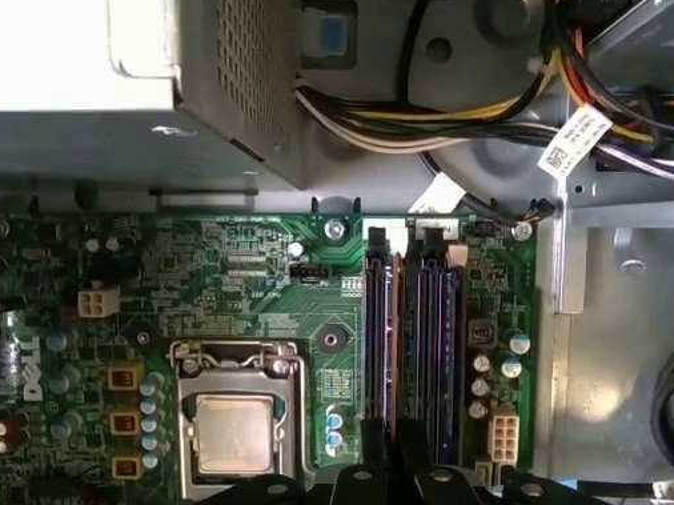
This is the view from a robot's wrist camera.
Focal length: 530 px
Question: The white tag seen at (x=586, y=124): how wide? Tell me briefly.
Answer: Looks like 12 millimetres.

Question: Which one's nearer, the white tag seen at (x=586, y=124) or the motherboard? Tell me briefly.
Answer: The white tag.

